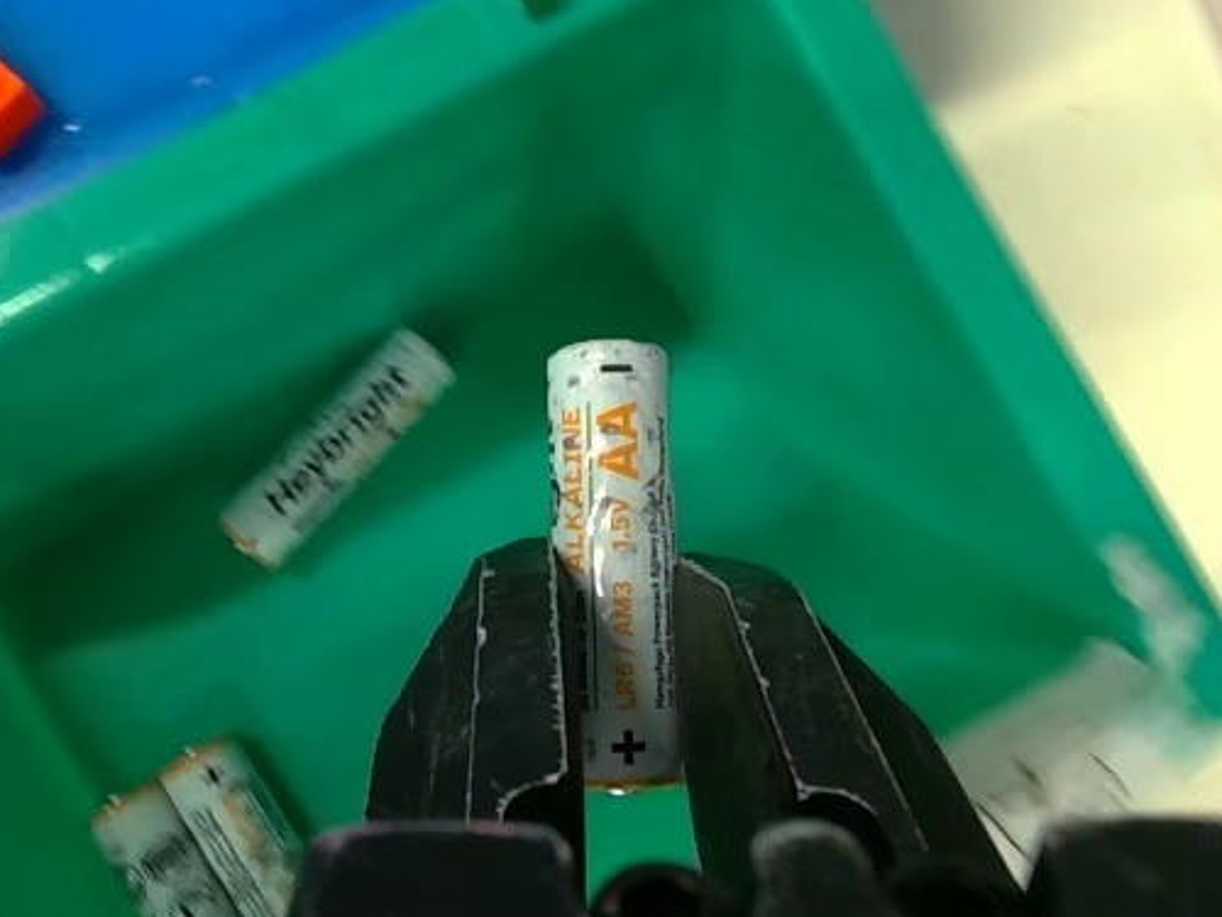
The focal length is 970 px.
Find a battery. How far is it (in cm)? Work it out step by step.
Location: (614, 509)
Endpoints: (607, 340), (623, 787)
Size in the image = sqrt((623 - 607)^2 + (787 - 340)^2) = 447 px
Physical size: about 4.8 cm
Depth = focal length * physical size / size in the image = 970 * 4.8 / 447 = 10.4 cm
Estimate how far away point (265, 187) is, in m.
0.101
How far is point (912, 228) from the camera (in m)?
0.106
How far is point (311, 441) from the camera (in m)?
0.170
